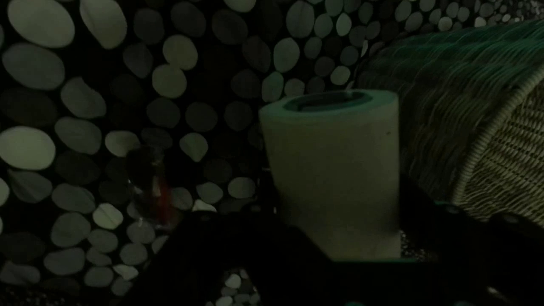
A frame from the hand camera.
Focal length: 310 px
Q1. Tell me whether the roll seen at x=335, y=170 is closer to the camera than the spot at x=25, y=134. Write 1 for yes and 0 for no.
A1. 1

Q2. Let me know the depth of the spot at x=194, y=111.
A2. Depth: 0.412 metres.

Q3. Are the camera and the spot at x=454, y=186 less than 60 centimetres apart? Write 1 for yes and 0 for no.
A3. 1

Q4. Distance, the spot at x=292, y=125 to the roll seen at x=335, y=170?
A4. Approximately 0.026 metres.

